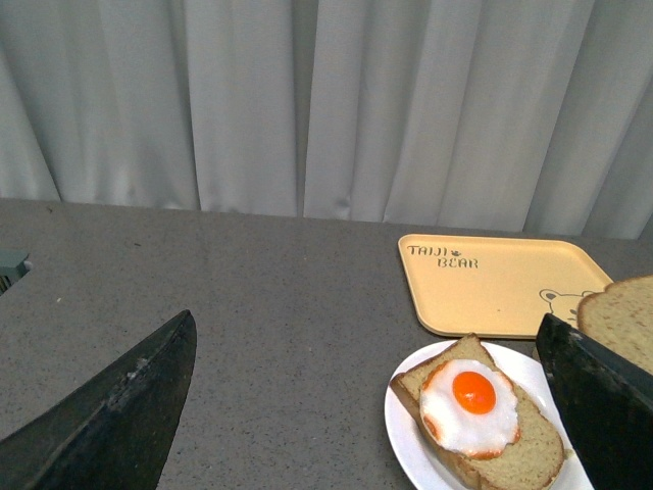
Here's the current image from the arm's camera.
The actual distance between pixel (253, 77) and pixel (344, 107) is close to 14.2 cm.
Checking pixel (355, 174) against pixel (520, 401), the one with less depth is pixel (520, 401).
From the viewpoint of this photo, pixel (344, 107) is 61.6 cm away.
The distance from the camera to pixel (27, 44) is 59.7 cm.
